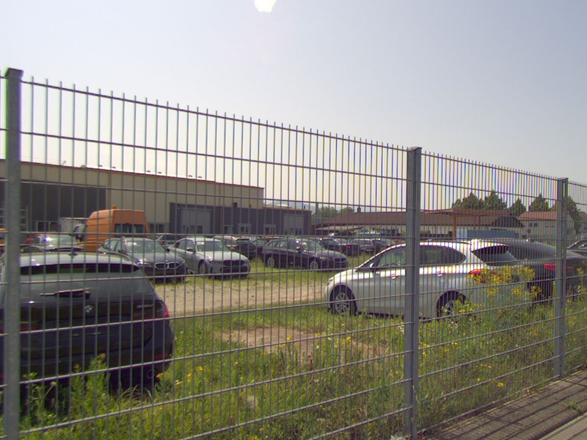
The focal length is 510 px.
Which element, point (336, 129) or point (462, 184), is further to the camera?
point (462, 184)

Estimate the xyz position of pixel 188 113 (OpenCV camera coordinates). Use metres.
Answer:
(-0.51, -0.50, 2.56)

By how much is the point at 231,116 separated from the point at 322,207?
30.4 inches

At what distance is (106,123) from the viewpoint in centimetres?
238

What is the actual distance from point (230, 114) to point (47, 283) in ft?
3.97

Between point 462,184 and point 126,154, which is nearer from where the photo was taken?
point 126,154

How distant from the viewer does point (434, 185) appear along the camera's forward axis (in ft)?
12.2

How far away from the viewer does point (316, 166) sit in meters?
3.07

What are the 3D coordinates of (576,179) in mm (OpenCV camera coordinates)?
(3108, -426, 5338)

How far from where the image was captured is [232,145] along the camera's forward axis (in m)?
2.70

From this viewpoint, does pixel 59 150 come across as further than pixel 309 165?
No

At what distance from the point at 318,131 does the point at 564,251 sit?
3587mm

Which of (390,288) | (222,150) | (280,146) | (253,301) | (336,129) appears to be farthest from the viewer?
(253,301)

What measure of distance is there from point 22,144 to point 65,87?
0.99ft

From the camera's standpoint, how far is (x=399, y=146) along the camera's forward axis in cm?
348

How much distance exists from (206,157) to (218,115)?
26cm

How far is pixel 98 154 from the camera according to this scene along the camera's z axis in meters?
2.33

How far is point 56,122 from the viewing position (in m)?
2.25

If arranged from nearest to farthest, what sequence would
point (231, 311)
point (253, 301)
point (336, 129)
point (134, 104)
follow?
point (134, 104), point (336, 129), point (231, 311), point (253, 301)

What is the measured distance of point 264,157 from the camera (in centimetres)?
287

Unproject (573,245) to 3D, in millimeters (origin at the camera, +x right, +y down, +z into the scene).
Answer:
(3040, 261, 5259)

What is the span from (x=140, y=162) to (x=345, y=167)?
1242mm

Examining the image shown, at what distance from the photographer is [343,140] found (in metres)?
3.14
